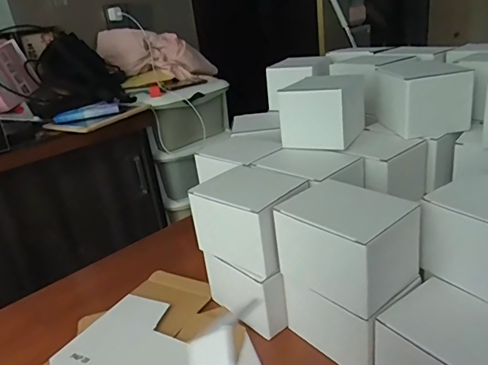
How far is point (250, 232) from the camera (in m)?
0.46
